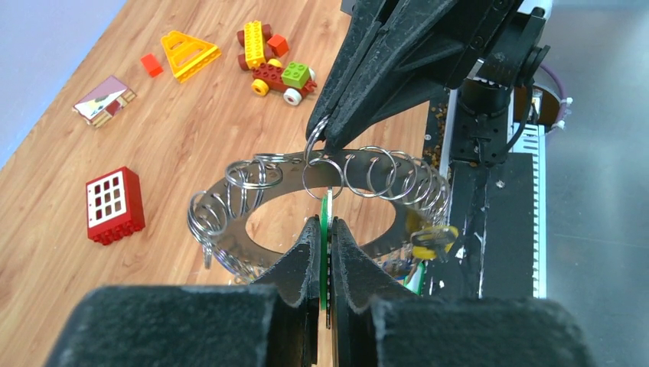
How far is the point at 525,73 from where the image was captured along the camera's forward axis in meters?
0.36

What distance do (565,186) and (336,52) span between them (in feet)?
1.32

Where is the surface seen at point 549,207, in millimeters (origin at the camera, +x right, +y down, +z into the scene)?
(265, 25, 398)

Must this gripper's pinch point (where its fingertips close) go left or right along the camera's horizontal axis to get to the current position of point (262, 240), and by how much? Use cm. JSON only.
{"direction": "left", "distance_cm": 8.9}

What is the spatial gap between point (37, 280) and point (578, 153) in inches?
29.82

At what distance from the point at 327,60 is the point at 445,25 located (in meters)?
0.46

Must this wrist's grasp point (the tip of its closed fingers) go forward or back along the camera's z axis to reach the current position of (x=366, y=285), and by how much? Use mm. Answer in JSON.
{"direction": "back", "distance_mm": 71}

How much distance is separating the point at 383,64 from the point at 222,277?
0.38 meters

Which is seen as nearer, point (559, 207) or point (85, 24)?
point (559, 207)

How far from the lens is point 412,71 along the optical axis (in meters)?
0.15

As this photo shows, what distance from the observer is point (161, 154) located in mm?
532

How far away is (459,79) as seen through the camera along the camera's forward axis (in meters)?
0.17

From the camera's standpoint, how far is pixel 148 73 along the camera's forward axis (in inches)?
24.30

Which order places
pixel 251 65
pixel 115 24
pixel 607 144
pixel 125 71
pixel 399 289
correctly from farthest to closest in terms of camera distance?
pixel 115 24 → pixel 125 71 → pixel 251 65 → pixel 607 144 → pixel 399 289

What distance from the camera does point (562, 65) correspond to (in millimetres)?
490

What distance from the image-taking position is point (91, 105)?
1.903 feet

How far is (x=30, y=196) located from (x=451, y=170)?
2.160 ft

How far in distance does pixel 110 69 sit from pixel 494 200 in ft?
2.40

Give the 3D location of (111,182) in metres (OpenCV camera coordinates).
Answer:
(-0.320, -0.006, 0.479)

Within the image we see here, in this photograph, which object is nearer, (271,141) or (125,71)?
(271,141)

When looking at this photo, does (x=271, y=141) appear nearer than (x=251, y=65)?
Yes

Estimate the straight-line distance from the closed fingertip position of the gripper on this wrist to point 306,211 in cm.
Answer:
29.9

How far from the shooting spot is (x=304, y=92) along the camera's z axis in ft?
1.72

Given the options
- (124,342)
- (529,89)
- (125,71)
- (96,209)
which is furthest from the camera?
(125,71)

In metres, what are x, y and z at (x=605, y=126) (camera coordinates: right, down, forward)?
(0.366, -0.080, 0.435)

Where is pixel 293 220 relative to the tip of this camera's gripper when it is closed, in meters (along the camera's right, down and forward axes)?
(-0.048, 0.028, 0.293)

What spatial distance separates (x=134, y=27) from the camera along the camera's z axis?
70.4 centimetres
